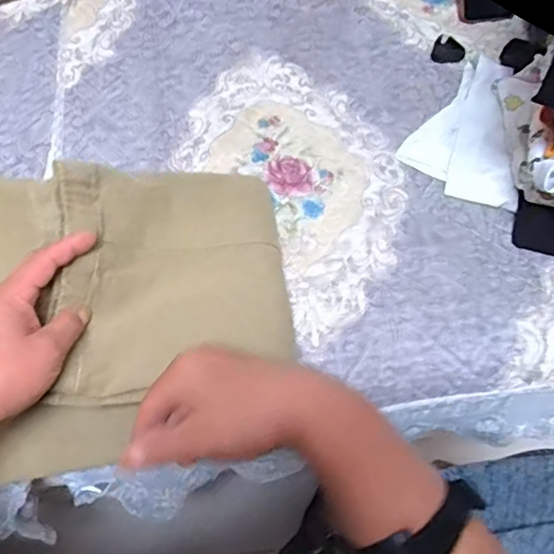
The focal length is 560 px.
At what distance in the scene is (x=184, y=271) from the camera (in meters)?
0.48

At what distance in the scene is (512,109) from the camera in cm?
59.5

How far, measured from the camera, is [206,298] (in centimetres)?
47.3

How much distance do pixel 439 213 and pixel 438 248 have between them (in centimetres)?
4.2

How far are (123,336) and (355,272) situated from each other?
0.22 metres

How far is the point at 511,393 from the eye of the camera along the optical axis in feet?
1.64

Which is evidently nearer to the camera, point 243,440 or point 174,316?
point 243,440

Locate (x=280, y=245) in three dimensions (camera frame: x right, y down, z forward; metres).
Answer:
(0.004, -0.031, 0.543)

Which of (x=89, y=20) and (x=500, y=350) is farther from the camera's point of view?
(x=89, y=20)

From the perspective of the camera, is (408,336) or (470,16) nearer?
(408,336)

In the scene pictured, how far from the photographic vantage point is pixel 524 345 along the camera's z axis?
0.49 meters

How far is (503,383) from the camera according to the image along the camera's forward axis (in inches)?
19.33

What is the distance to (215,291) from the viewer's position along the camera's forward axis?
47.5cm

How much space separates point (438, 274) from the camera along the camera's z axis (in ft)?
1.72

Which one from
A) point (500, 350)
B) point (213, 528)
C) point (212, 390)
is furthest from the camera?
point (213, 528)

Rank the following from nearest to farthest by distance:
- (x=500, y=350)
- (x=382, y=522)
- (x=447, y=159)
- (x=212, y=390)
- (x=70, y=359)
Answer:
(x=382, y=522), (x=212, y=390), (x=70, y=359), (x=500, y=350), (x=447, y=159)

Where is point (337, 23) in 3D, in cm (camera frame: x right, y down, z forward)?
(7.6, -31.6, 70.3)

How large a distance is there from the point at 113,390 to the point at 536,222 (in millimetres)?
409

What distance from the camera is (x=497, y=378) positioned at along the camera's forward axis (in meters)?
0.49

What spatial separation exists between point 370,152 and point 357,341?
219 mm

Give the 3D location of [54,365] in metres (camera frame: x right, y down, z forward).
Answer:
(-0.154, 0.061, 0.390)

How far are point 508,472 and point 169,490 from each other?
11.70 inches

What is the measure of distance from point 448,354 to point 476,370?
0.092 ft
